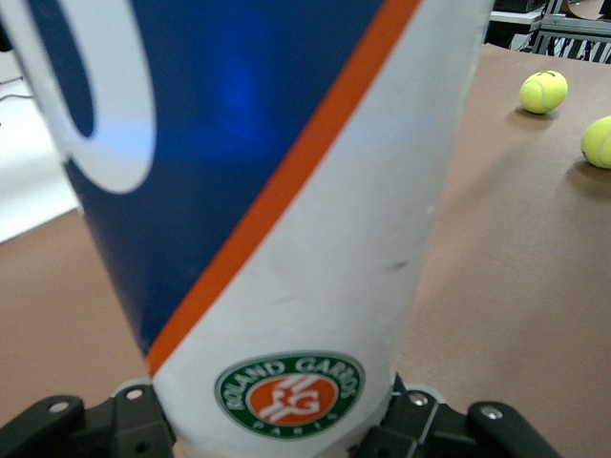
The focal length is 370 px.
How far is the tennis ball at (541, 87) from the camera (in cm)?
59.8
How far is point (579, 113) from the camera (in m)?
0.628
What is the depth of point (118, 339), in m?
0.289
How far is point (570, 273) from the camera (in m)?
0.337
